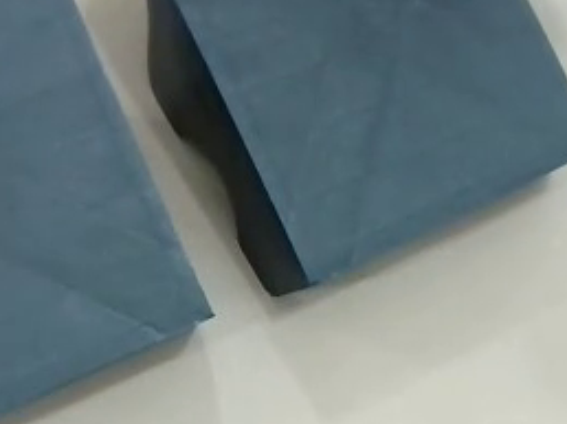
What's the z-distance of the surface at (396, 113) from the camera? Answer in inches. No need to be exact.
17 in, roughly.
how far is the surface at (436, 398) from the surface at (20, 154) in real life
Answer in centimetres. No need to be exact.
I'd say 27 cm.
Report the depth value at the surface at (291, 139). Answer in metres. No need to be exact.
0.42 m, roughly.
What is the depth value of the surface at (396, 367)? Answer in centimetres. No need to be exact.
Looks like 46 cm.
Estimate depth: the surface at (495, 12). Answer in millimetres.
Around 473 mm.
